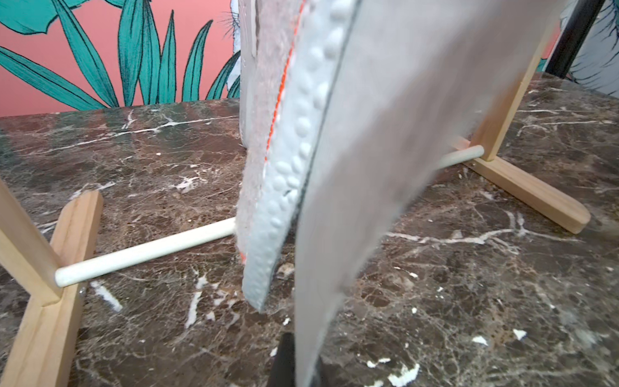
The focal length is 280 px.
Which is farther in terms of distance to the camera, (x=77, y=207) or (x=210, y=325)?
(x=77, y=207)

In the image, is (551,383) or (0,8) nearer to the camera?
(551,383)

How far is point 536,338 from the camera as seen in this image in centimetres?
18.9

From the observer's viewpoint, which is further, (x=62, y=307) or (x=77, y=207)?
(x=77, y=207)

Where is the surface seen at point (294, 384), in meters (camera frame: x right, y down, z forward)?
(-0.004, 0.046, 0.072)

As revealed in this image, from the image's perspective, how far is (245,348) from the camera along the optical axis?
17.8 cm

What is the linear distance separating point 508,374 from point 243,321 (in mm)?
167

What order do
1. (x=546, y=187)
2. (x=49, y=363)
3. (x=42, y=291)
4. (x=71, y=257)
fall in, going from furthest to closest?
(x=546, y=187)
(x=71, y=257)
(x=42, y=291)
(x=49, y=363)

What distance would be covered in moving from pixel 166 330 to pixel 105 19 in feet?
1.569

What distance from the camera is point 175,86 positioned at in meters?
0.502

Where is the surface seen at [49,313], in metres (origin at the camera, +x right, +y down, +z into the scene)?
(-0.175, 0.076, 0.179)

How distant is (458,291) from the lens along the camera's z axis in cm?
21.4

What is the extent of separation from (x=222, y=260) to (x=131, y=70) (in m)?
0.425

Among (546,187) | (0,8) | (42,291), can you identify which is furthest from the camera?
(0,8)

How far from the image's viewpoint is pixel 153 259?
0.228 meters

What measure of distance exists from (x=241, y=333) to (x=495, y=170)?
30.2 cm

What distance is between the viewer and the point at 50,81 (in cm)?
44.7

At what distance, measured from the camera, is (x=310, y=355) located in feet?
0.257

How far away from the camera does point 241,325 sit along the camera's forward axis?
0.189 meters

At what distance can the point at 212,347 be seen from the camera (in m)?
0.178

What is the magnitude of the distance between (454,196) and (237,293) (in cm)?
23.6

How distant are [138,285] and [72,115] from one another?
0.393 meters

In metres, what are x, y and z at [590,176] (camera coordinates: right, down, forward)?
(0.316, -0.018, 0.328)
